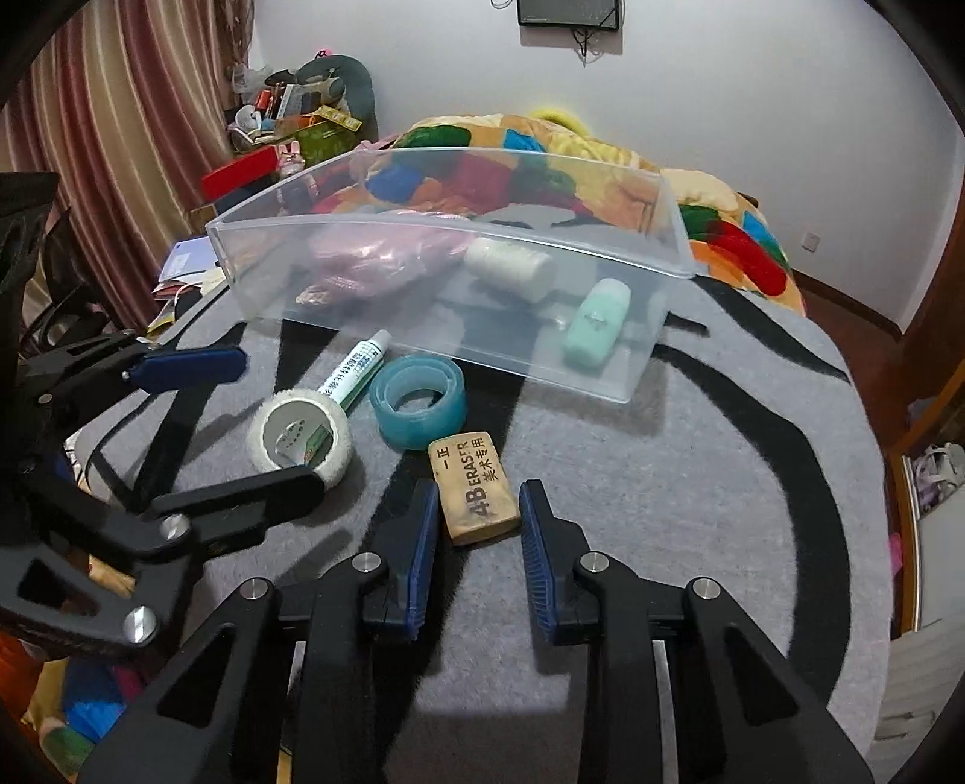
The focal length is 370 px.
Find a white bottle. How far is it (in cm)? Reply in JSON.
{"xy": [510, 268], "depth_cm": 13.0}
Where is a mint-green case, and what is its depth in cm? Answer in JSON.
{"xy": [596, 325], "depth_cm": 13.5}
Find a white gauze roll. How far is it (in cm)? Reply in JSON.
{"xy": [301, 435], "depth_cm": 12.9}
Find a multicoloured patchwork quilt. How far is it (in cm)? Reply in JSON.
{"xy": [724, 236], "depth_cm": 46.5}
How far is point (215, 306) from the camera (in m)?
0.239
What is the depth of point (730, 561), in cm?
10.4
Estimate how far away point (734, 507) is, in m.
0.118
